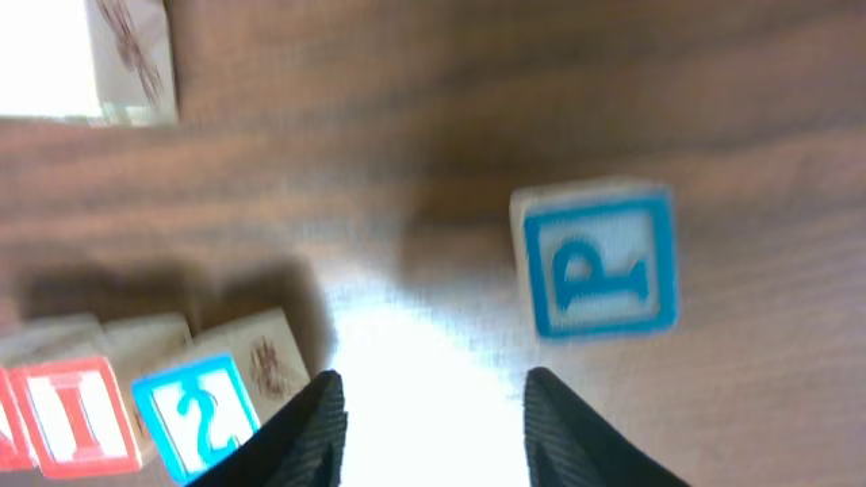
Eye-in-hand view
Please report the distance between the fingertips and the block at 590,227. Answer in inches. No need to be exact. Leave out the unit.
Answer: 2
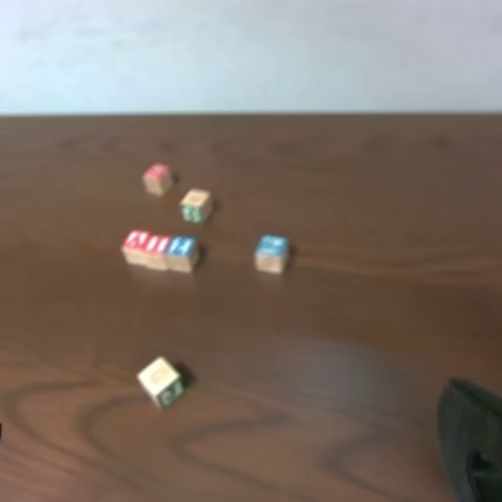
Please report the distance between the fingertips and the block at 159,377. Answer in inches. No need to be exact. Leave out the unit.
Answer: 14
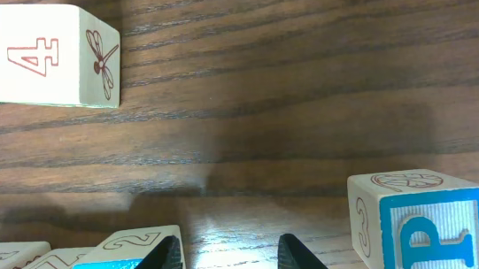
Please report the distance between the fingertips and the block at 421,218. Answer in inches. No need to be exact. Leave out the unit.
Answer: 2
